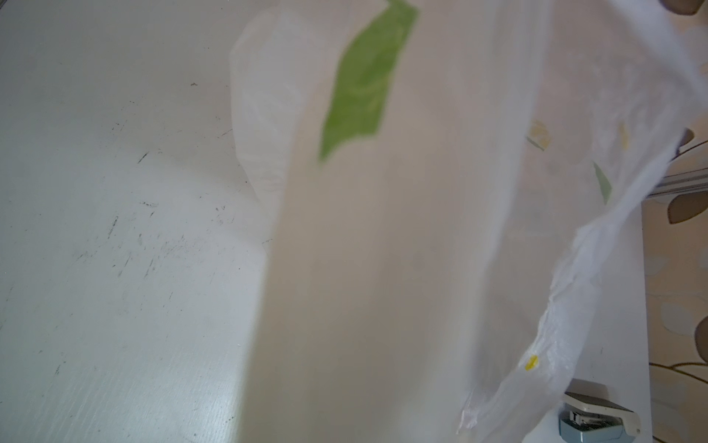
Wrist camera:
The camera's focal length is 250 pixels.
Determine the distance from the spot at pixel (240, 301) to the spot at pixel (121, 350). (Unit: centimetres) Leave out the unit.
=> 10.2
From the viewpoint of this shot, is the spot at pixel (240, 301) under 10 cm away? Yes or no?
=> No.
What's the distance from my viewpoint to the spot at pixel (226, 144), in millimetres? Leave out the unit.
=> 278
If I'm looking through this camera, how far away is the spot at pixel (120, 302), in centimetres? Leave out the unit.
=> 22.6
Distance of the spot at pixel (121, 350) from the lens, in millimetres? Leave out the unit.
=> 221
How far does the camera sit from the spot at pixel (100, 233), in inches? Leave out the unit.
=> 9.0
